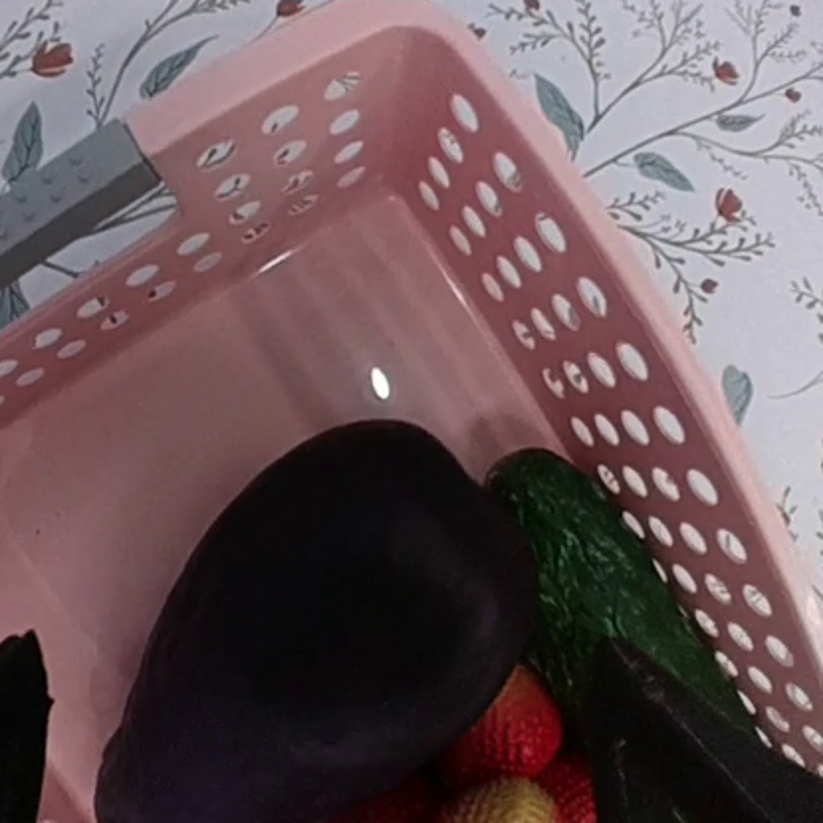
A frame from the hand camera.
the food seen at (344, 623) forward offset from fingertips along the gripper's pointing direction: 0.025 m
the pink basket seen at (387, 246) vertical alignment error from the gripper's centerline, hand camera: up 0.027 m
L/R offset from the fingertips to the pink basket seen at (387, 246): right 0.021 m
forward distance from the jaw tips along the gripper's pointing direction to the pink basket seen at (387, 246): 0.125 m
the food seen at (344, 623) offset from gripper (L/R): right 0.005 m
